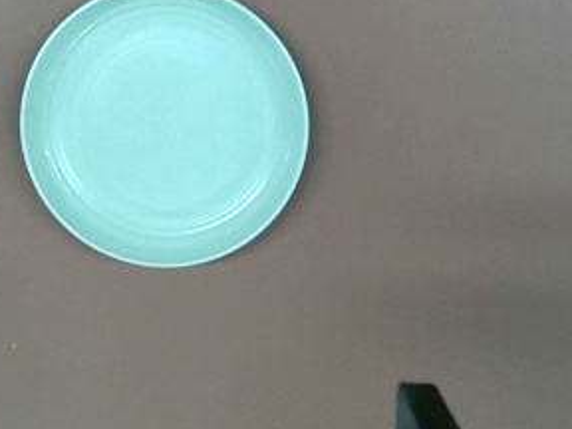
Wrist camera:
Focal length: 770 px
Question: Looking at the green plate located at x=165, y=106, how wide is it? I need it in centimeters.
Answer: 19.7 centimeters

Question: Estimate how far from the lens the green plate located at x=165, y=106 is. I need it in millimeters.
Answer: 544 millimeters

